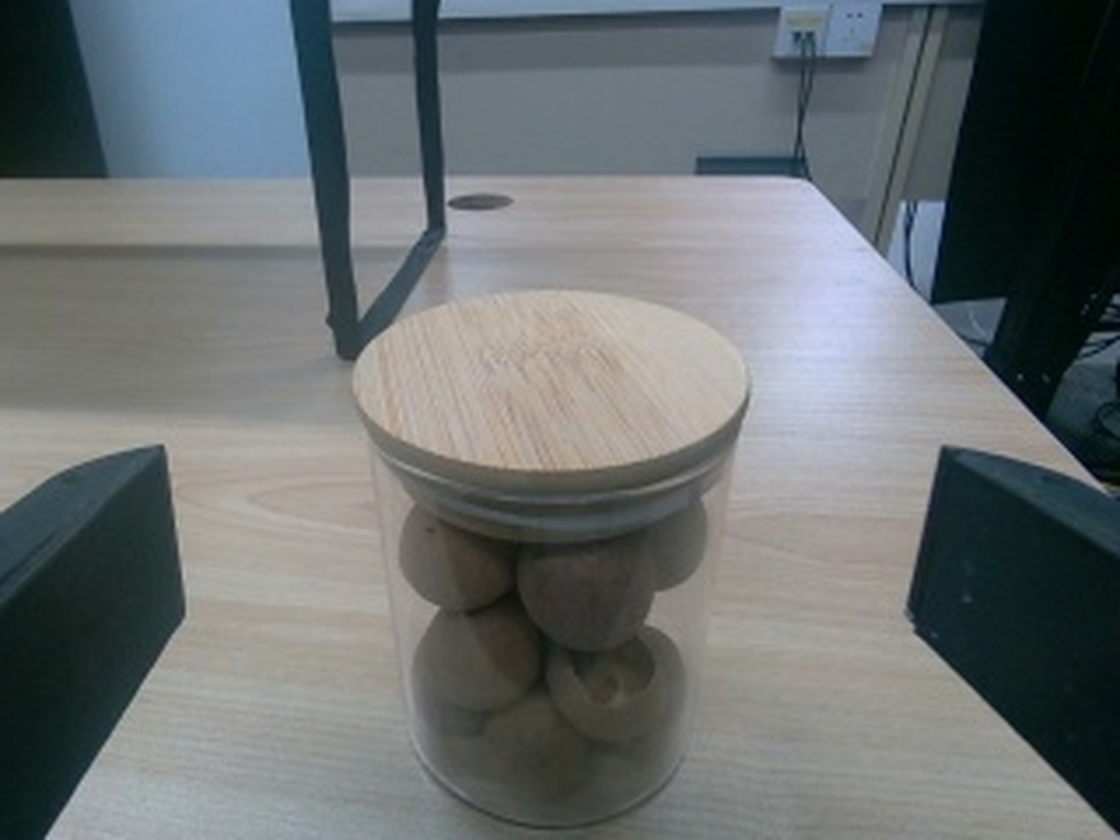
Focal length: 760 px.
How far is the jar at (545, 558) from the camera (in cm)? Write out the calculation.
Actual size ≈ 5.1 cm
Edge pixels: (386, 558), (712, 558)
Size in pixels = 712 − 386 = 326 px
Depth = focal length × actual size / size in pixels = 760 × 5.1 / 326 = 11.9 cm
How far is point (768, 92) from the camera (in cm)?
146.5
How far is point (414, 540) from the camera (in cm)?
11.5
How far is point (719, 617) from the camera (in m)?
0.176
